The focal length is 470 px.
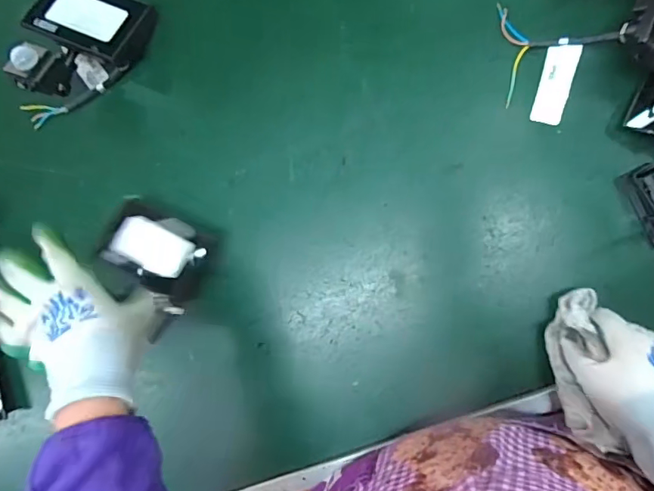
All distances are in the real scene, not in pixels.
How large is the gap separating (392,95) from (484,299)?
223mm

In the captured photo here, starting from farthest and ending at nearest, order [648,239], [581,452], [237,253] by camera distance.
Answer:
[237,253], [648,239], [581,452]

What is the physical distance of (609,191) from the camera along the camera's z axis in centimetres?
42.7

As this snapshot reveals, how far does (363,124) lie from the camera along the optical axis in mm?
486

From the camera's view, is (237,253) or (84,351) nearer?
(84,351)

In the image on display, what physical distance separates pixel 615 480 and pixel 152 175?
52.5 cm

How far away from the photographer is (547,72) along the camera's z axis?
437 millimetres

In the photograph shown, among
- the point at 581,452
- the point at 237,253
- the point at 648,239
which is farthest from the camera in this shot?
the point at 237,253

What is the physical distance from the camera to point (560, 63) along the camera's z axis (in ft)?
1.42

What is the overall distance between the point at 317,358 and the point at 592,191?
32.1 cm

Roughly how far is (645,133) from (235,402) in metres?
0.49

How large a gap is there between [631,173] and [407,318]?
0.25m

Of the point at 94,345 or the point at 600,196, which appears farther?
the point at 600,196

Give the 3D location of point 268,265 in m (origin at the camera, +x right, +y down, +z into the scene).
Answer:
(-0.060, 0.024, 0.517)

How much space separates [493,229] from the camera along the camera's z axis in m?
0.46

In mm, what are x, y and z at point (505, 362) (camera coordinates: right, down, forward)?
(184, 121, 459)

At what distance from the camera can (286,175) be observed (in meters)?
0.51

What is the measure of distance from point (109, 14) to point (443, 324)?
0.48 meters

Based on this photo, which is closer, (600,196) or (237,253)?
(600,196)

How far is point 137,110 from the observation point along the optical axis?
55.6 cm

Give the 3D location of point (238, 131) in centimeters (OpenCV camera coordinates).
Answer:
(-9.0, -11.8, 52.7)

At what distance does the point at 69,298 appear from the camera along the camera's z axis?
38.9 centimetres

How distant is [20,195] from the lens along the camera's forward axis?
576mm
